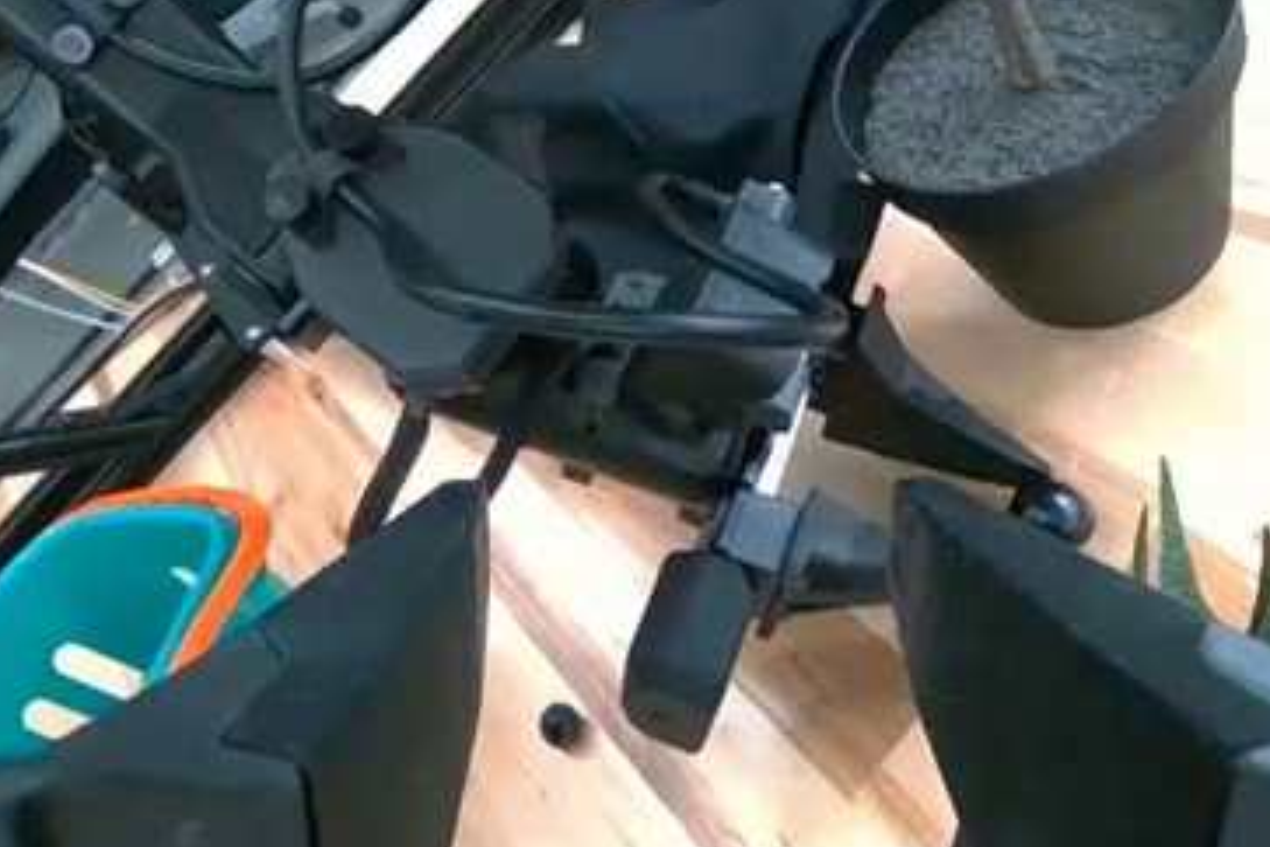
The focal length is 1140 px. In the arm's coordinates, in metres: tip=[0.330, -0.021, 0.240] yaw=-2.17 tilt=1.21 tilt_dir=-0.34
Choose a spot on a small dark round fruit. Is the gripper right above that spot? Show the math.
Small dark round fruit: pixel (561, 726)
Going straight down, the gripper lands: below the image
Gap right in the image ≈ -0.191 m
Gap up in the image ≈ 0.119 m
Image right, in the arm's axes = (cos(yaw), sin(yaw)) = (cos(-2.17), sin(-2.17)) = (-0.564, -0.826)
Image up, in the arm's axes = (-sin(yaw), cos(yaw)) = (0.826, -0.564)
Move = gap right · image right + gap up · image up = -0.191 · (-0.564, -0.826) + 0.119 · (0.826, -0.564) = (0.206, 0.091) m
Goal = tip + move = (0.330, -0.021) + (0.206, 0.091) = (0.536, 0.070) m
Distance to move = √(0.206² + 0.091²) = 0.225 m
Lined up (within 0.02 m)? 0.225 ≥ 0.02, so no
